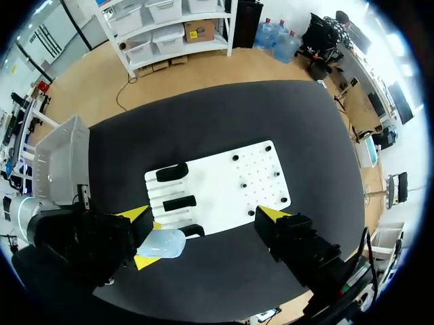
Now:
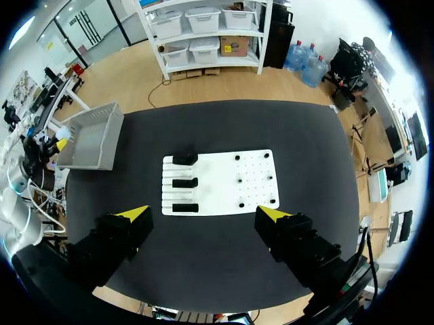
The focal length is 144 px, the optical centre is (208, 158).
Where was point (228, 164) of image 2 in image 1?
[226, 167]
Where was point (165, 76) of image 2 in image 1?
[131, 74]
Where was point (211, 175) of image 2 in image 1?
[208, 185]
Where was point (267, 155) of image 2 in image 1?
[269, 148]
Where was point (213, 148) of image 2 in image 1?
[202, 151]
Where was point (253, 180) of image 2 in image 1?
[259, 180]
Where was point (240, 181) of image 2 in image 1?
[244, 185]
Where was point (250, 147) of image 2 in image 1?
[247, 141]
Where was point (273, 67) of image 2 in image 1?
[243, 47]
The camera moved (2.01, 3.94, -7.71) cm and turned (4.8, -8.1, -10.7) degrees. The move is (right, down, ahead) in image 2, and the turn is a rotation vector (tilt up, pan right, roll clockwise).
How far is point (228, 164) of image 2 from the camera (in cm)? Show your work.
Same point in image 1: (226, 167)
Lens distortion: small
Without the rotation = (226, 167) rotated by (-4.8, 8.1, 10.7) degrees = (244, 185)
Shift in y = 185 − 164 = 21 px
Pixels from centre = 185 − 158 = 27 px
Depth = (focal length × move down − pixels from centre × move ahead) / shift = (144 × 3.94 − 27 × (-7.71)) / 21 = (567.36 − (-208.17)) / 21 = 775.53 / 21 = 36.9 cm
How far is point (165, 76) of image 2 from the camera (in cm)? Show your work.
Same point in image 1: (131, 74)
Lens distortion: too large to triangulate
Depth ≈ 149.1 cm
